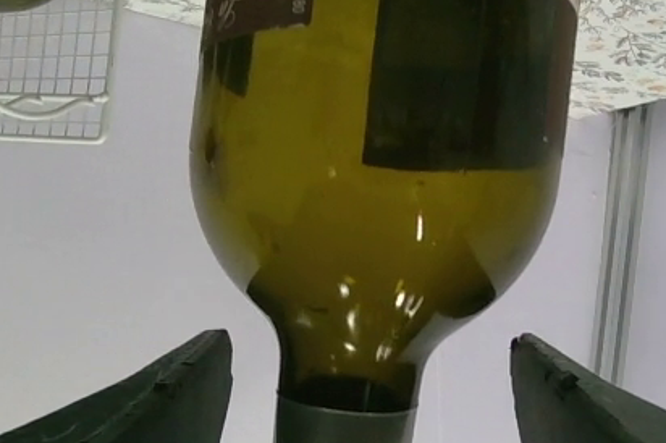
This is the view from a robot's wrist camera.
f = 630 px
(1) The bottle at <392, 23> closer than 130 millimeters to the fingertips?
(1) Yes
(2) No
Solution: 1
